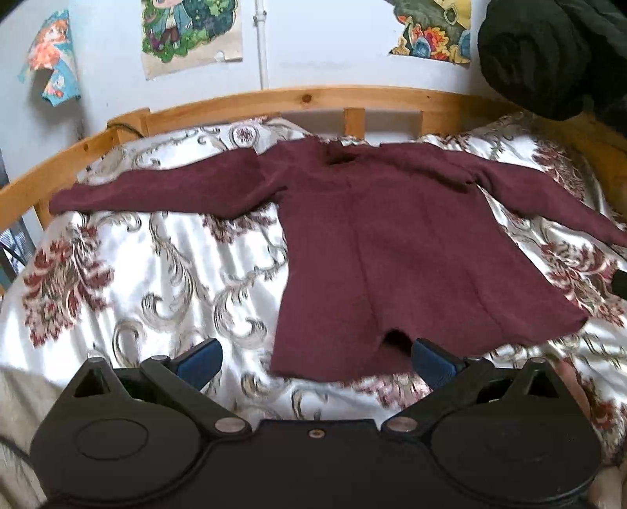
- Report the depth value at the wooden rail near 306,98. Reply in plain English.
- Its depth is about 55.7 centimetres.
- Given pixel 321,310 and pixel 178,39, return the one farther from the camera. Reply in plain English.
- Pixel 178,39 sits farther back.
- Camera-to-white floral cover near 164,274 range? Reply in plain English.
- About 31.0 centimetres.
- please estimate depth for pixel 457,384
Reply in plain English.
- Roughly 7.7 centimetres.
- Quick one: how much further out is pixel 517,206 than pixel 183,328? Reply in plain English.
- Around 15.7 centimetres, I think.
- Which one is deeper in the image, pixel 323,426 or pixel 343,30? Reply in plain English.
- Pixel 343,30 lies farther out.
